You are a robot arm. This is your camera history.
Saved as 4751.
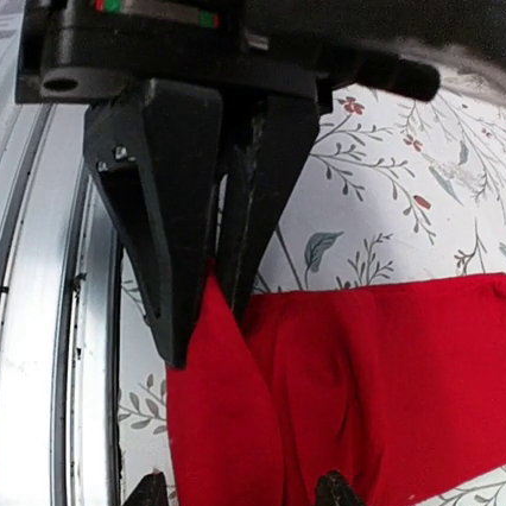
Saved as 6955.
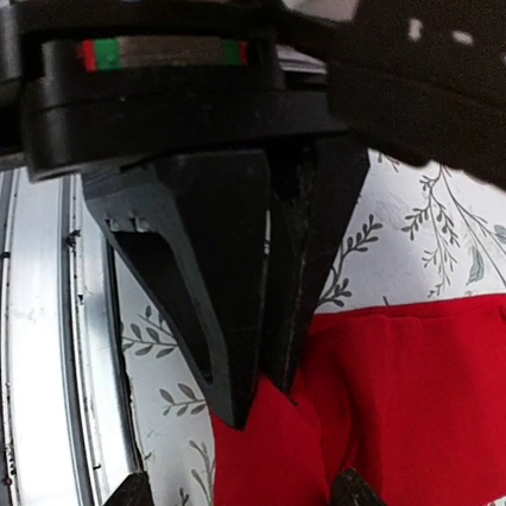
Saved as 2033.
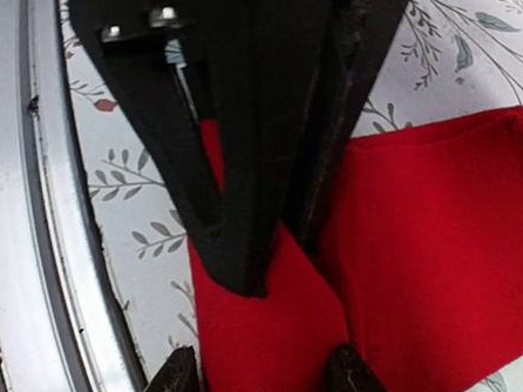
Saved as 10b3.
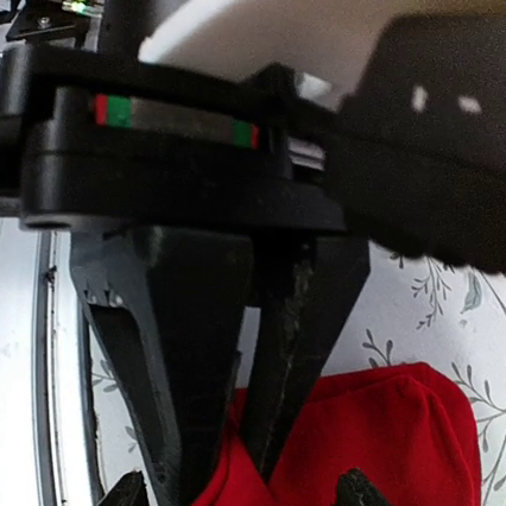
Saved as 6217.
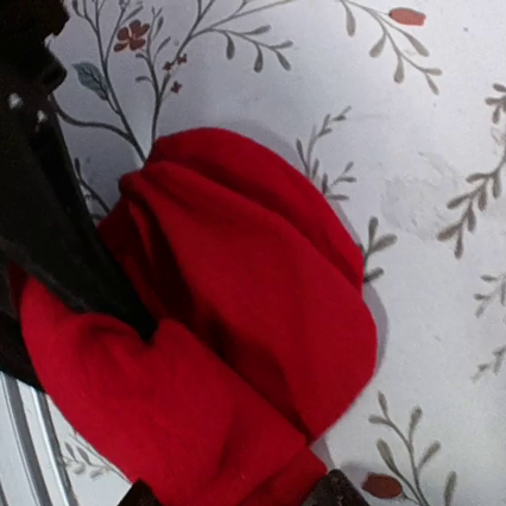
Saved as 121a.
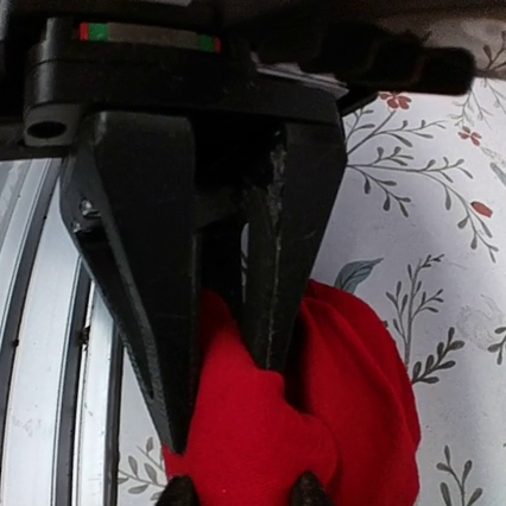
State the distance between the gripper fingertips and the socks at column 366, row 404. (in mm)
It measures 39 mm.
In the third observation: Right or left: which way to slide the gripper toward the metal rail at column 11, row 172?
Hmm, left.
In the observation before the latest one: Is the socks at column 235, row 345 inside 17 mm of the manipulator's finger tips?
no
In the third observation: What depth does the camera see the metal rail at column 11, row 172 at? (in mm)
About 124 mm.
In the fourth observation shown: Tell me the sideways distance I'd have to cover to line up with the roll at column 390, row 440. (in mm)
51 mm right.
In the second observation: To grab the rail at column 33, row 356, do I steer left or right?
Left for the rail at column 33, row 356.
